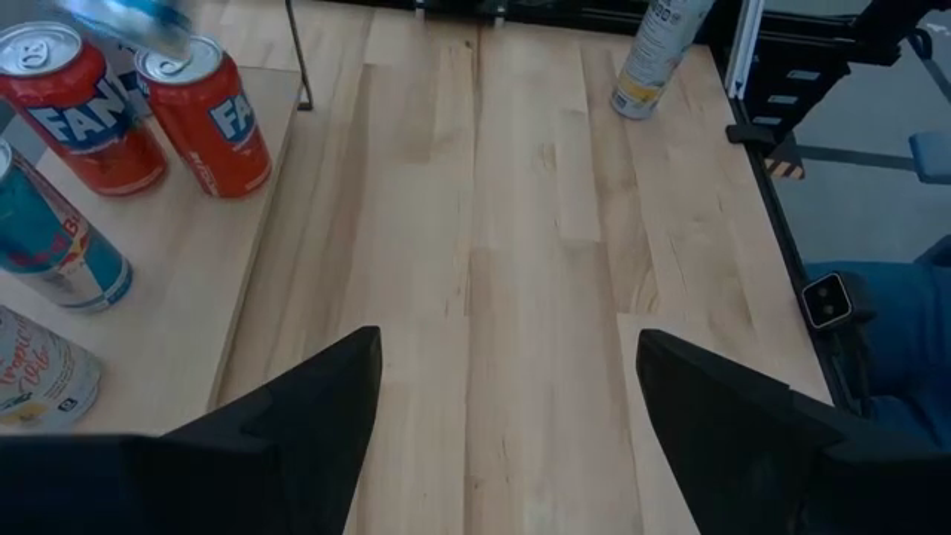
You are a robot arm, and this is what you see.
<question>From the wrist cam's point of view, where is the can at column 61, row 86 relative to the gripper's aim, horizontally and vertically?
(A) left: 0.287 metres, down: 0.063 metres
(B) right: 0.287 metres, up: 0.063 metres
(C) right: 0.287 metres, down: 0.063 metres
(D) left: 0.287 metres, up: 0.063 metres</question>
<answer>(D)</answer>
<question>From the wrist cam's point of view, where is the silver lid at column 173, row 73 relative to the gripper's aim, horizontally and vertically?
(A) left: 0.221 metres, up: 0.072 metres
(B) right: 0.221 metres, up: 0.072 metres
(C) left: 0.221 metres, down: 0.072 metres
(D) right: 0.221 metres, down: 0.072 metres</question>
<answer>(A)</answer>
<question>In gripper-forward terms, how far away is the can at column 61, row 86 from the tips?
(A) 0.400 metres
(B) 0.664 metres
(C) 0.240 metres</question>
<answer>(C)</answer>
